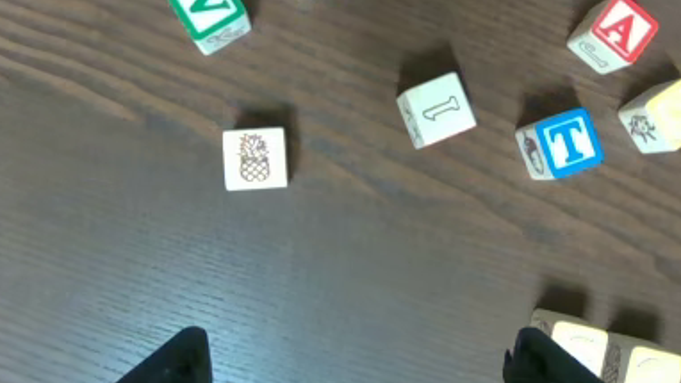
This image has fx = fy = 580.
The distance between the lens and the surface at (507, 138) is 32.8 centimeters.
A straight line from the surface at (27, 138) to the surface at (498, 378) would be 29.0 centimeters long.
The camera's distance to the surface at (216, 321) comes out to 32.0 centimeters.
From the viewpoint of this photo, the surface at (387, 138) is 32.4 centimeters away.
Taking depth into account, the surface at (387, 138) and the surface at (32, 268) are 20.3 centimeters apart.
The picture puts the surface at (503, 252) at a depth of 32.8 centimeters.
